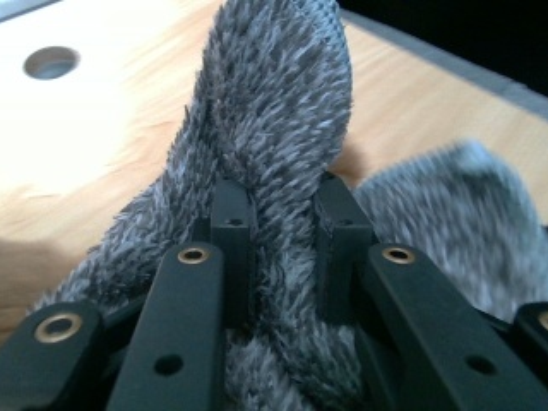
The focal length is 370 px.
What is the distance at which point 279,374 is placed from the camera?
85 millimetres

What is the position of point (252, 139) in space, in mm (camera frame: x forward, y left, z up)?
(100, 6, 18)

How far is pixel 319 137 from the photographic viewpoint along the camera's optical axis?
0.321ft

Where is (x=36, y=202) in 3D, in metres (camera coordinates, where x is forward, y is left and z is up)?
(0.237, 0.158, 0.002)

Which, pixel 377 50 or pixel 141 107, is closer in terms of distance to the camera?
pixel 141 107

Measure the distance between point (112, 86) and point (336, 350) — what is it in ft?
0.990

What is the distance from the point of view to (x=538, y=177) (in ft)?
0.946

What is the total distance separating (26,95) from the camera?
0.293 metres

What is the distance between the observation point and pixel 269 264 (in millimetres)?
93

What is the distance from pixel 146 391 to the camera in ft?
0.152

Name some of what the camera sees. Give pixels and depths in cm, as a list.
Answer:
- grey cloth (274, 120): 9.9 cm

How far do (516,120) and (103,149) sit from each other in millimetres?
335

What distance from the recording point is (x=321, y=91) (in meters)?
0.097

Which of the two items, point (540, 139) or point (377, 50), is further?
point (377, 50)

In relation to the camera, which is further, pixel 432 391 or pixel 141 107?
pixel 141 107

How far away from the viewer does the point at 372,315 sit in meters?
0.077

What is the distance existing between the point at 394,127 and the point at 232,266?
0.258 meters

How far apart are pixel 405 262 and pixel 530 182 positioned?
266 millimetres
